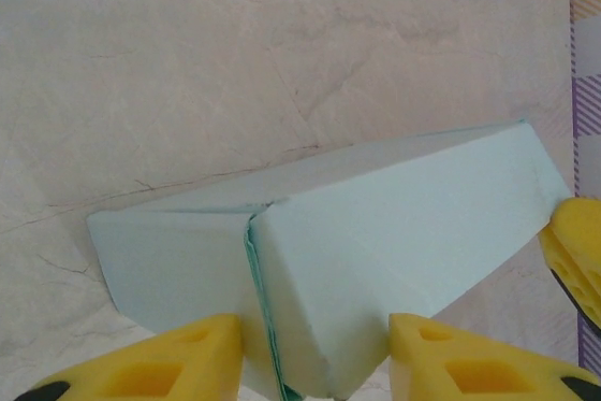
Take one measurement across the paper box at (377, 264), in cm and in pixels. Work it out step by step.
Physical size ~ 15.5 cm
Endpoints: (144, 326), (547, 220)
Size in pixels = sqrt((547 - 144)**2 + (326 - 220)**2) = 417 px
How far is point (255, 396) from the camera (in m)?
0.202
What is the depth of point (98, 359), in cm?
7.0
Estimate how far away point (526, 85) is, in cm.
45.3
